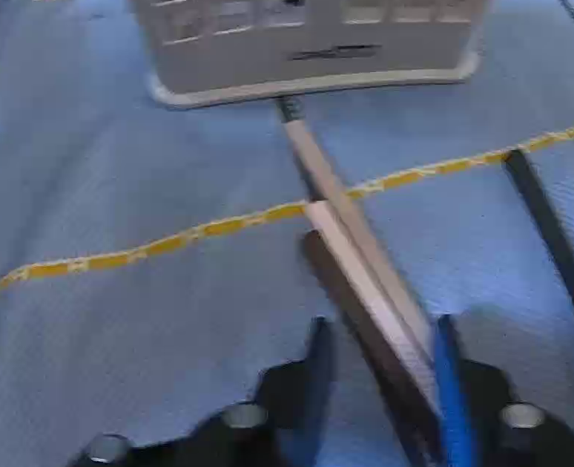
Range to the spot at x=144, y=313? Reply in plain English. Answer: Its depth is about 13.2 centimetres.
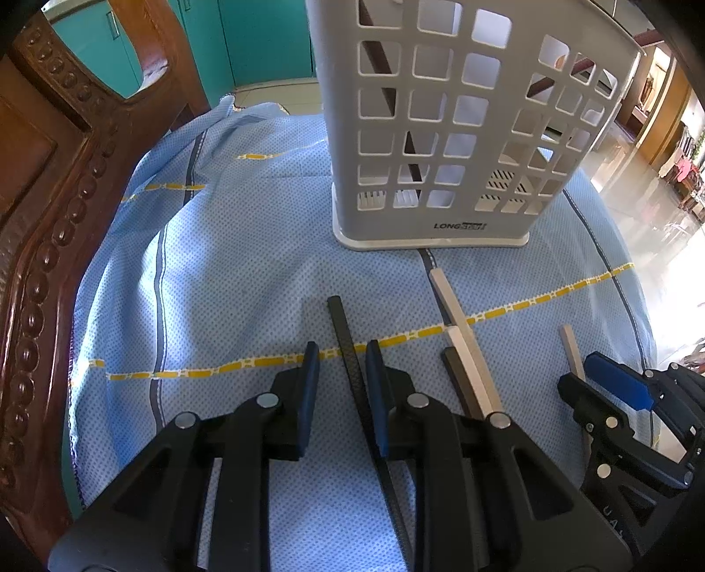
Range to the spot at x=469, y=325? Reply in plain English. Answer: Its depth is about 12.7 centimetres.
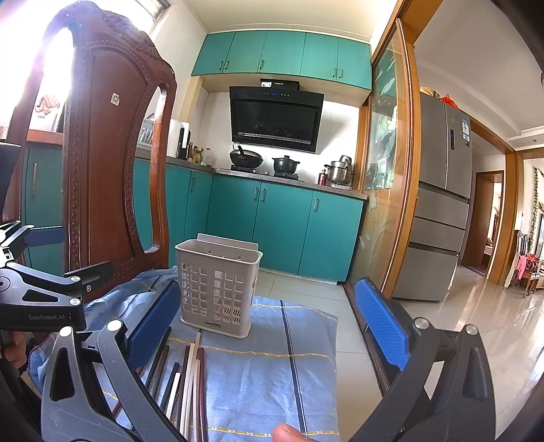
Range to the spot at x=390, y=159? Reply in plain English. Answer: Its depth is about 117.2 centimetres.
